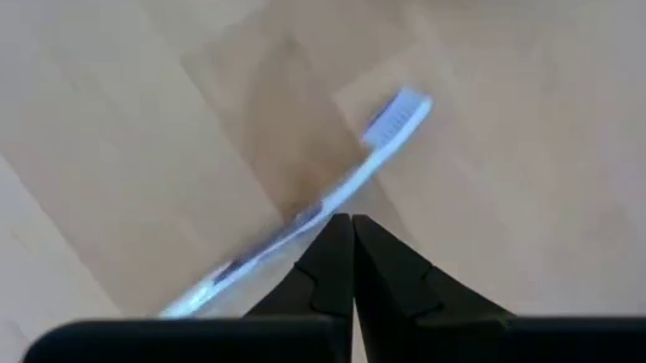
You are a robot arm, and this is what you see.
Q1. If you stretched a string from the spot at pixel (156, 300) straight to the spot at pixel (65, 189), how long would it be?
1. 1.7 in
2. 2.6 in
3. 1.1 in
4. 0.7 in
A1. 2

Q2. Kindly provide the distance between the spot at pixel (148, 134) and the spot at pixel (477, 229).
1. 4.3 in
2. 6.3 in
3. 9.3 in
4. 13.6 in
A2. 2

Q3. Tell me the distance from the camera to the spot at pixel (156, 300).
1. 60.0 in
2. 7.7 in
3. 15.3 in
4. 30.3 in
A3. 2

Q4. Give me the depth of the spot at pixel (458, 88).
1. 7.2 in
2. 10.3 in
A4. 1

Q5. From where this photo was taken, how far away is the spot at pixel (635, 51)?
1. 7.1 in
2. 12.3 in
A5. 1

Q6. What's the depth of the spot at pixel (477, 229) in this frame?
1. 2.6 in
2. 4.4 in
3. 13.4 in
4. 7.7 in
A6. 4

